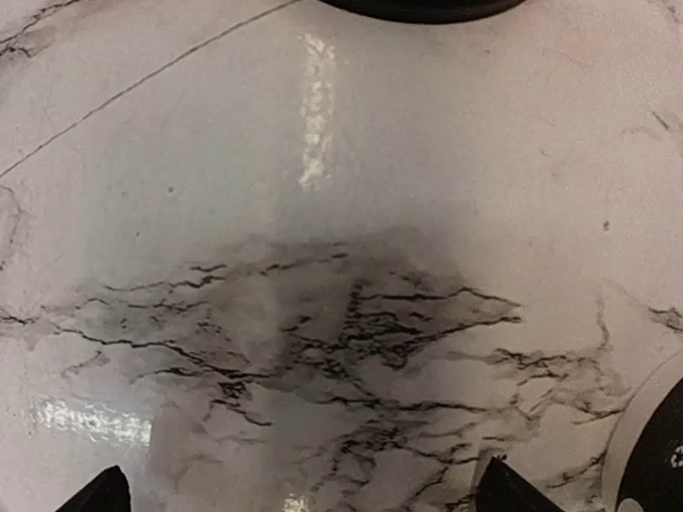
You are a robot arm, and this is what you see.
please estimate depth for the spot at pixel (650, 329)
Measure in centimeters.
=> 9.9 centimeters from the camera.
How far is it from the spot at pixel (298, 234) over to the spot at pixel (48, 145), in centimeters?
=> Approximately 6.7 centimeters.
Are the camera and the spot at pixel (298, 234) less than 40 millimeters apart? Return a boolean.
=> False
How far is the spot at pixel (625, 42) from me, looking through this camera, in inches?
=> It's 3.7 inches away.
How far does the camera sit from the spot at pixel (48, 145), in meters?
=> 0.093 meters or so.
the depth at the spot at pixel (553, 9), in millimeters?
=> Roughly 94 millimeters.
